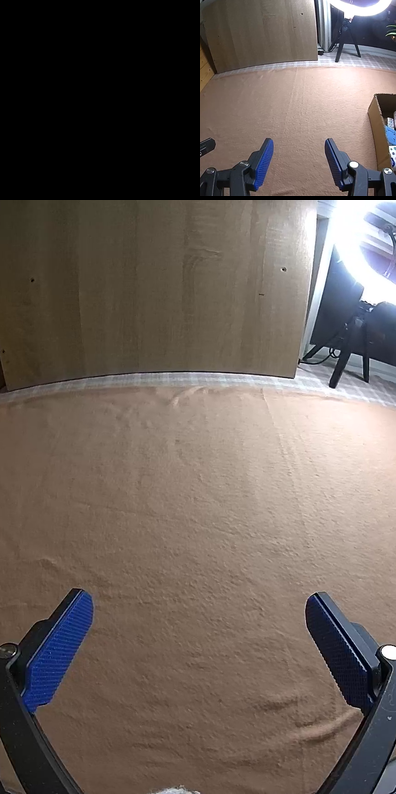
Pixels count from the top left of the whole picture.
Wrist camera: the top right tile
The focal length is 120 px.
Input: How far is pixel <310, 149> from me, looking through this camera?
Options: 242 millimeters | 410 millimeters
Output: 242 millimeters
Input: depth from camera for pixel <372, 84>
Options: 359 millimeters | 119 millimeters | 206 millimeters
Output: 359 millimeters
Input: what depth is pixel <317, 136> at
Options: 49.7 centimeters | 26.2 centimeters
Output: 26.2 centimeters
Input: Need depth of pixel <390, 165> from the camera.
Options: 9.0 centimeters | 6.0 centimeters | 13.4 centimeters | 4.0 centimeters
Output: 13.4 centimeters
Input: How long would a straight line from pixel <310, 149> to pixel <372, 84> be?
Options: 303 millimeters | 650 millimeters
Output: 303 millimeters
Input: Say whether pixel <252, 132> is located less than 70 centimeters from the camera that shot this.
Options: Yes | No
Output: Yes
